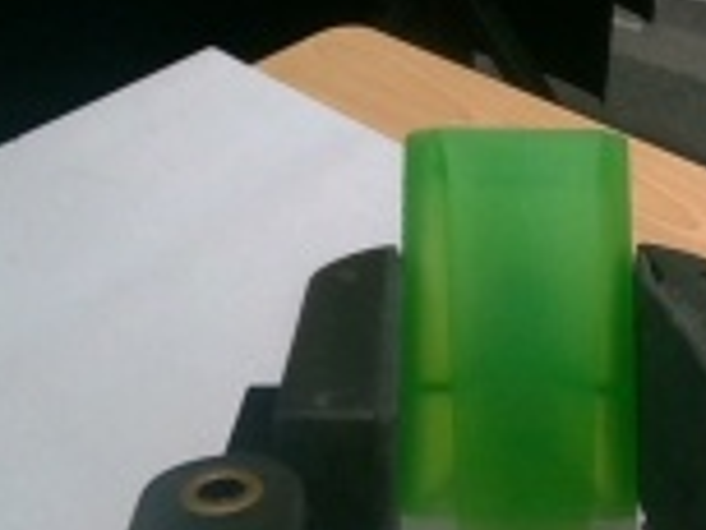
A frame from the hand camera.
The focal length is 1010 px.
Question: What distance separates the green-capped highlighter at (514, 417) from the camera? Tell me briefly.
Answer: Roughly 8.8 cm.

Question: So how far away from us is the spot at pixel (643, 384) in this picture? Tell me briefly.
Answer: Estimated at 8.7 cm.

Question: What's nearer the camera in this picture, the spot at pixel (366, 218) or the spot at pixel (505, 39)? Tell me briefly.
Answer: Should be the spot at pixel (366, 218).

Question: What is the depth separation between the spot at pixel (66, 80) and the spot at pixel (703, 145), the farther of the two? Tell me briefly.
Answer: 61.1 cm behind.

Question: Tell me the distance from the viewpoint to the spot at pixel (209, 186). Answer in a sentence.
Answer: It's about 47.8 cm away.

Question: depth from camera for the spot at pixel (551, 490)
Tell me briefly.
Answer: Maybe 8.6 cm.

